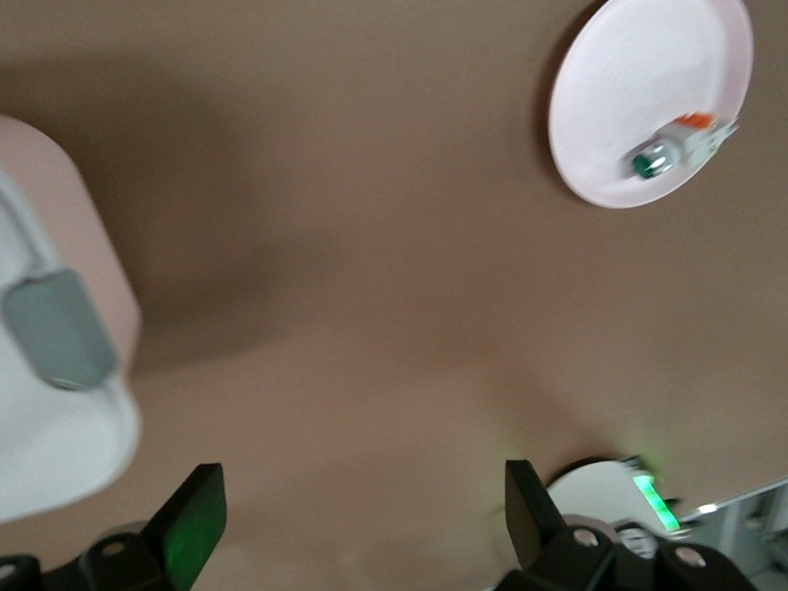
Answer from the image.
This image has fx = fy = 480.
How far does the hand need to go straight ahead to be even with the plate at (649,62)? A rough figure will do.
approximately 26 cm
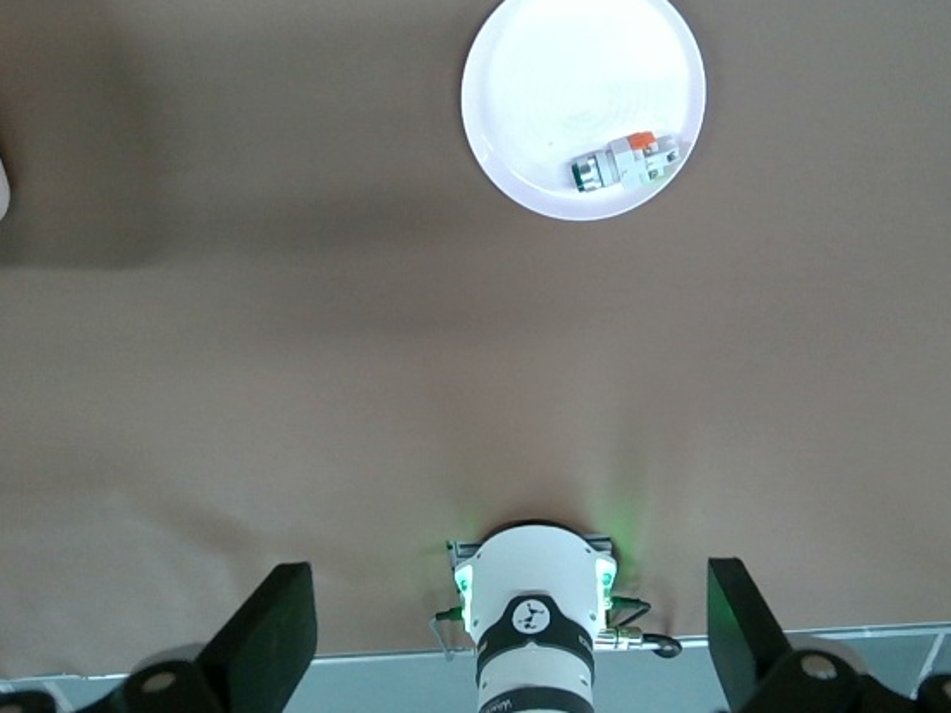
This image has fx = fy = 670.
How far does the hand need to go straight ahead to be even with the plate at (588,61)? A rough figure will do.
approximately 36 cm
